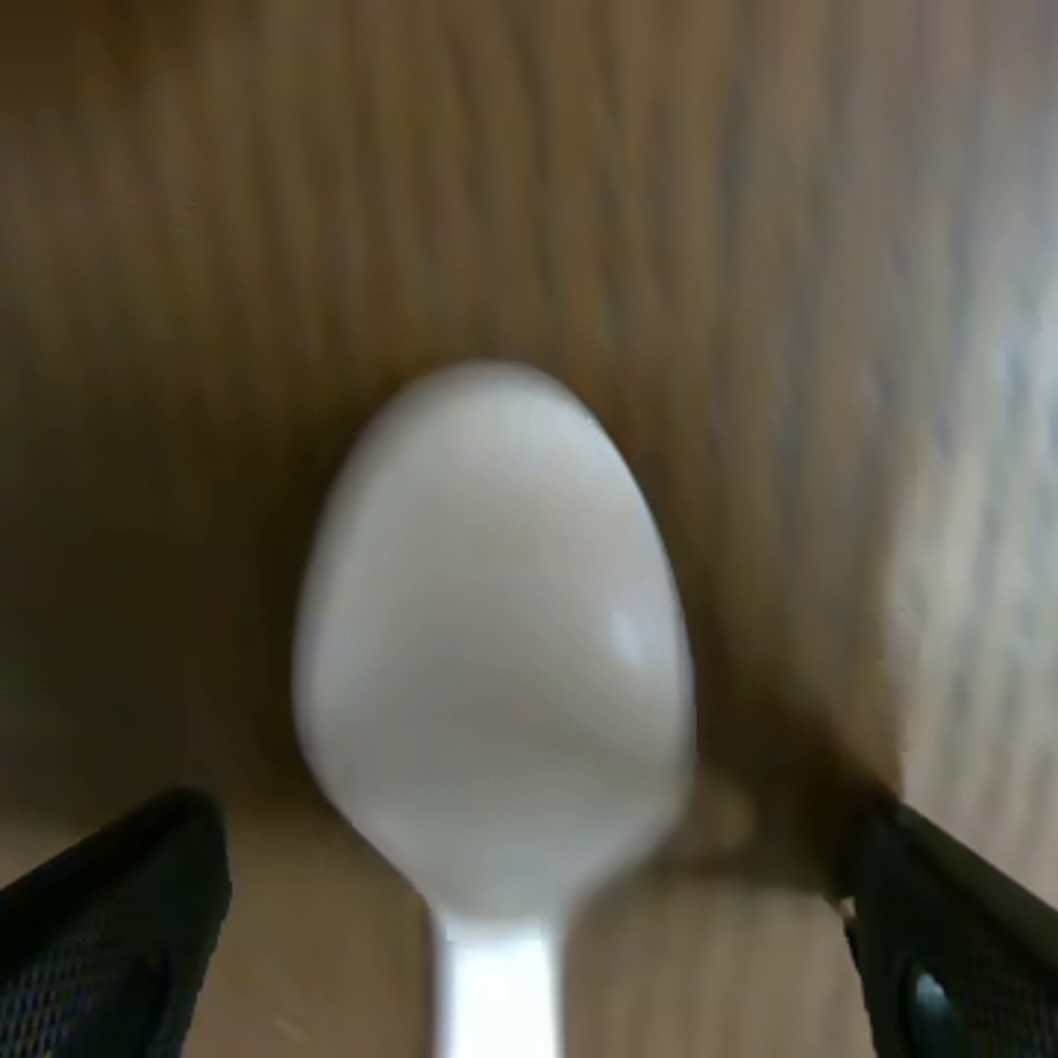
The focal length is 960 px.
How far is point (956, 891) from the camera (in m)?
0.074
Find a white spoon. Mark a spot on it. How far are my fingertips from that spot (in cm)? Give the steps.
Where the fingertips would meet: pixel (530, 875), depth: about 9.5 cm
White spoon: pixel (495, 648), depth: about 8.3 cm
Ahead = object depth - fingertip depth = 8.3 - 9.5 = -1.2 cm
Right of the fingertips: about -0.3 cm
Down from the fingertips: about -2.4 cm
Straight-line distance = sqrt(ahead^2 + right^2 + down^2) = sqrt((-1.2)^2 + (-0.3)^2 + (-2.4)^2) = 2.7 cm
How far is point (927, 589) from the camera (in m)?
0.082
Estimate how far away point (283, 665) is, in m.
0.092
